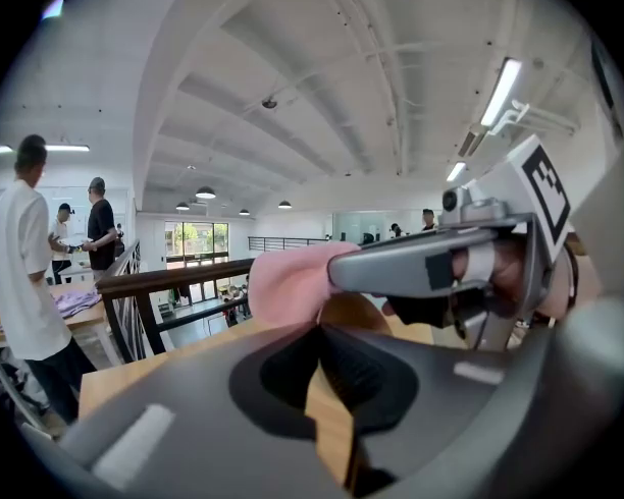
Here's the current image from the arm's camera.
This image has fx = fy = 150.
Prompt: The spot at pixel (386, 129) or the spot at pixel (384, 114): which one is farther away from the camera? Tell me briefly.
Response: Probably the spot at pixel (386, 129).

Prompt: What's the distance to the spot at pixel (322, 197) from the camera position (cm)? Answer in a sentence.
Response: The spot at pixel (322, 197) sits about 643 centimetres away.

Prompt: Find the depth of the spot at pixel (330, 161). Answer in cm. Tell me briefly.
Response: Looks like 517 centimetres.

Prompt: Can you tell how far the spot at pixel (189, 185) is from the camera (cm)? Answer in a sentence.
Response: It's roughly 527 centimetres from the lens.

